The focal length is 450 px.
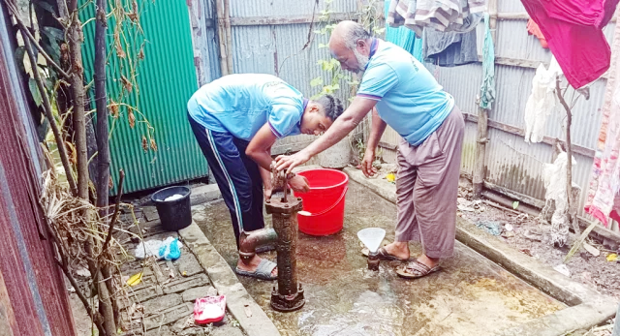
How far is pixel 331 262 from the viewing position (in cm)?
414

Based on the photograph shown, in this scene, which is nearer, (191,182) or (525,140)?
(525,140)

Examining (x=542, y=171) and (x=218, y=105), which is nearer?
(x=218, y=105)

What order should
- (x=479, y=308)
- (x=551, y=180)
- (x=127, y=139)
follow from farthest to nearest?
(x=127, y=139), (x=551, y=180), (x=479, y=308)

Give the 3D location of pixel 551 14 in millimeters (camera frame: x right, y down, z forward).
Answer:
(1577, -1005, 2922)

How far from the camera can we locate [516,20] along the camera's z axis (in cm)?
480

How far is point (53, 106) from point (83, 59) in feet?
6.05

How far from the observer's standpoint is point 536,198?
505cm

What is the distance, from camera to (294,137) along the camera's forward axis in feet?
22.3

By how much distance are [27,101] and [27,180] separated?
43.0 inches

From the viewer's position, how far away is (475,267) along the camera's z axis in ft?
13.0

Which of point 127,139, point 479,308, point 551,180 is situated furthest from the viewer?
point 127,139

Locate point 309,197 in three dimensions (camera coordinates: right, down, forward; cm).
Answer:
(0, 28, 428)

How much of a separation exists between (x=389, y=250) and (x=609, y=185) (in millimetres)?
2023

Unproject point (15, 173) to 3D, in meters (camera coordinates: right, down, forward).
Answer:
(-0.93, 0.02, 1.42)

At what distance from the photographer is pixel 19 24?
5.32 ft

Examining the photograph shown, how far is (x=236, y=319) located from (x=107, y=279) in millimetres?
1357

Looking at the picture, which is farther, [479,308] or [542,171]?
[542,171]

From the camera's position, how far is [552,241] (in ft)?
14.6

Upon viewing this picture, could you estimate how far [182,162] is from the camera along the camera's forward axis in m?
5.60

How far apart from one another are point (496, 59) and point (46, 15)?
445 cm

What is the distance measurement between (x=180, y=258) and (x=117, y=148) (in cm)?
183

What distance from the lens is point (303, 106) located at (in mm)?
3441
